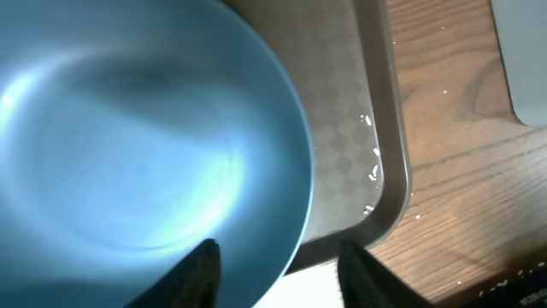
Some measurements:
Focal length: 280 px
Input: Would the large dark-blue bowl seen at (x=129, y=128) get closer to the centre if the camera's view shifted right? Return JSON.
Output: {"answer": "no"}
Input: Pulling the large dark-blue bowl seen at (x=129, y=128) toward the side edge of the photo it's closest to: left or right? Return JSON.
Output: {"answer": "left"}
